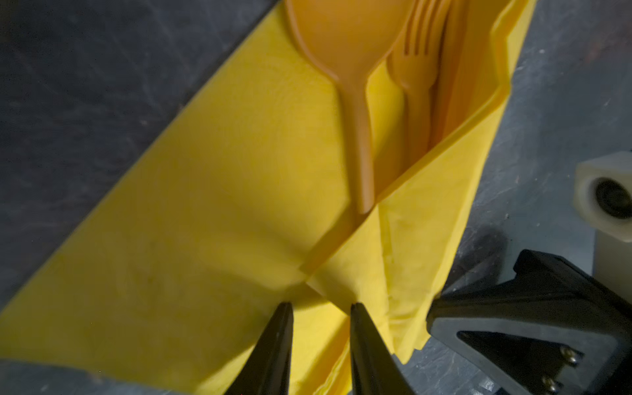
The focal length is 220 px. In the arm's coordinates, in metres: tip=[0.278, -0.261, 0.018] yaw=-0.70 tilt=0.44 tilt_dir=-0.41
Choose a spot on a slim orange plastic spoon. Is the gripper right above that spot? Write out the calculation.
Slim orange plastic spoon: pixel (352, 102)
Going straight down, the gripper lands at: (312, 305)
Error right in the picture ≈ 0.015 m
Error up in the picture ≈ 0.080 m
Picture right, in the arm's axes = (cos(yaw), sin(yaw)) = (cos(-0.70), sin(-0.70)) = (0.765, -0.644)
Picture up, in the arm's axes = (-sin(yaw), cos(yaw)) = (0.644, 0.765)
Move = error right × picture right + error up × picture up = 0.015 × (0.765, -0.644) + 0.080 × (0.644, 0.765) = (0.063, 0.052) m
New position = tip + move = (0.278, -0.261) + (0.063, 0.052) = (0.341, -0.209) m
Length of the move = √(0.063² + 0.052²) = 0.082 m
Lined up (within 0.02 m)? 0.082 ≥ 0.02, so no
